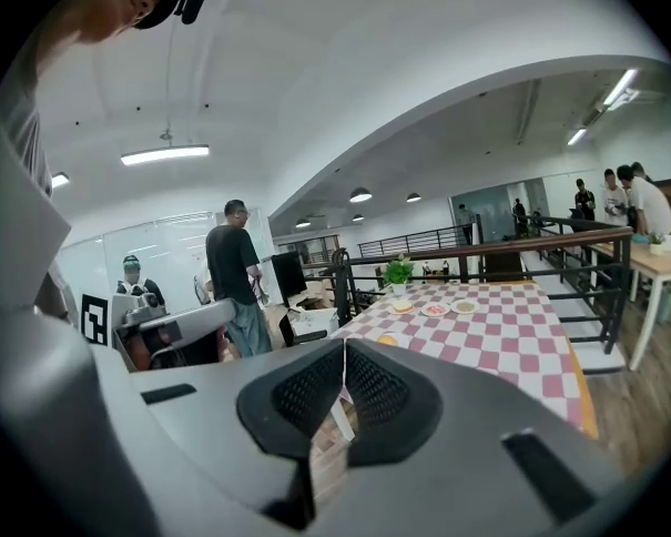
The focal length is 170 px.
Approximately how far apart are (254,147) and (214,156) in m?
0.860

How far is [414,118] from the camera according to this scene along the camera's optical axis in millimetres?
1014

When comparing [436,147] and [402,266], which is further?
[436,147]

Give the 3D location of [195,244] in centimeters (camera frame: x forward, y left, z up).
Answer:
(255.0, 254.2, 40.1)

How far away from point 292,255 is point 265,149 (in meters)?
2.864

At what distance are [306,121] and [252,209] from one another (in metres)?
2.062

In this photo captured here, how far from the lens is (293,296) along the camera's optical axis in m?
1.758

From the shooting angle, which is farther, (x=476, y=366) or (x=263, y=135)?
(x=263, y=135)

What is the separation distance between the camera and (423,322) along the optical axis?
740mm

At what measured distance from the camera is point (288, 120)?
2.114 meters

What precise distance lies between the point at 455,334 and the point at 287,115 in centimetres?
340.4

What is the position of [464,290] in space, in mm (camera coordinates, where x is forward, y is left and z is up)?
(911, -824, -149)

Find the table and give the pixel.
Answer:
(506, 324)

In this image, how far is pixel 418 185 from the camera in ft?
19.077

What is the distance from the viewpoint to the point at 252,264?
1.225 meters

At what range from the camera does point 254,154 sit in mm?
3102

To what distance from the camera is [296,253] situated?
184.2 centimetres

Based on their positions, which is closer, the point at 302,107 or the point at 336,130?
the point at 336,130
